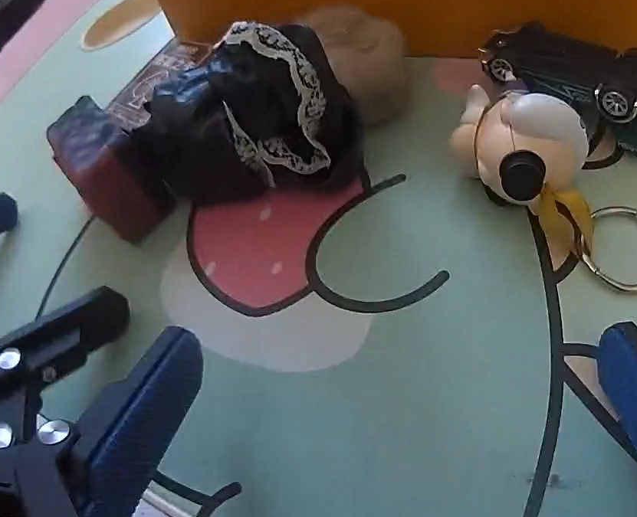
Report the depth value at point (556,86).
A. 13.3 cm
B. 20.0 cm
A.
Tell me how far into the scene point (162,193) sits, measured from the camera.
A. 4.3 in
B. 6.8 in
B.
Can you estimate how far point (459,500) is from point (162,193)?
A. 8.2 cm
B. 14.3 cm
B.
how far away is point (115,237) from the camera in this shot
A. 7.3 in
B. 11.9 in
A.
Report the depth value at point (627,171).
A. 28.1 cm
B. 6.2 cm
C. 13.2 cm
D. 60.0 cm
C.
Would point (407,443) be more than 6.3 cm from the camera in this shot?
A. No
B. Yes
B.
